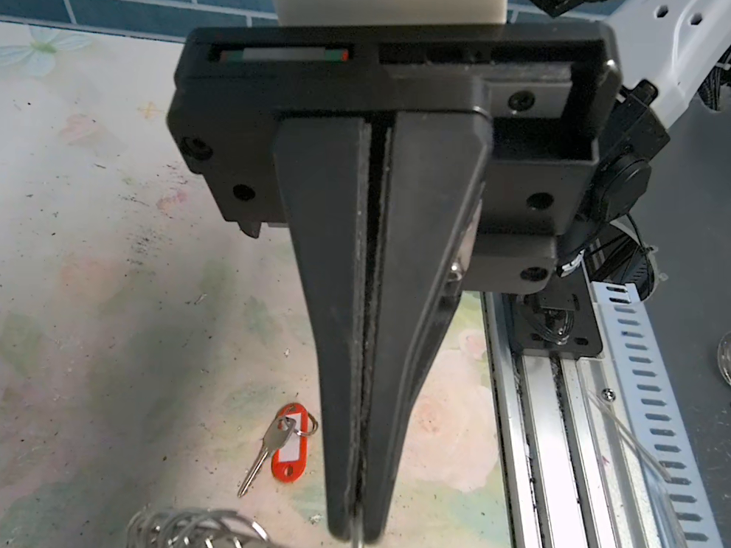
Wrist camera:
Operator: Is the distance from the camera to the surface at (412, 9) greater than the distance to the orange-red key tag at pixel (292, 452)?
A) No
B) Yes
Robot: A)
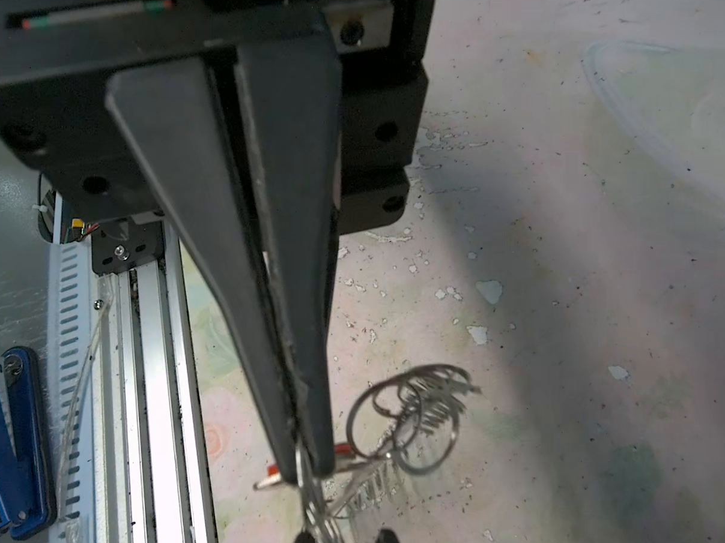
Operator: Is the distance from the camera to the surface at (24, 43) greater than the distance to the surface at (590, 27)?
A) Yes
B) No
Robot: B)
